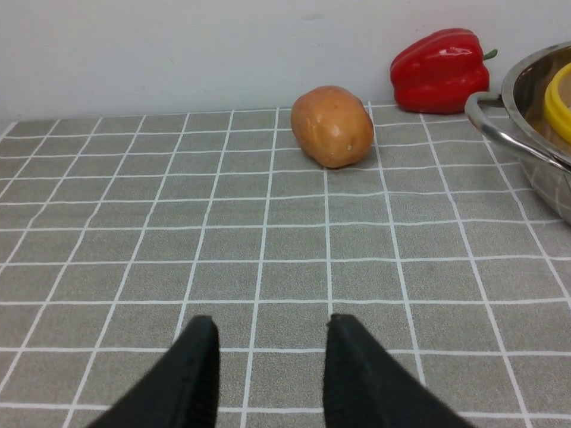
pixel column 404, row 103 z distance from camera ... 0.53 m
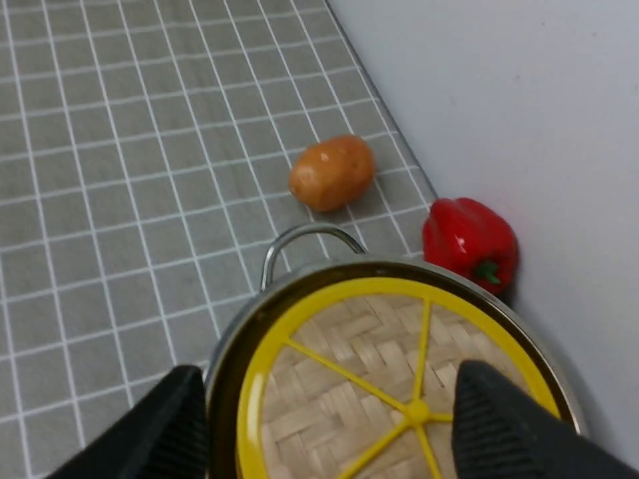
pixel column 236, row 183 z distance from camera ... 0.59 m
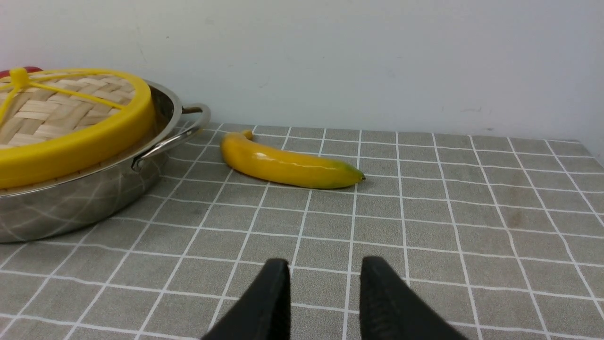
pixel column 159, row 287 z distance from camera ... 0.34 m
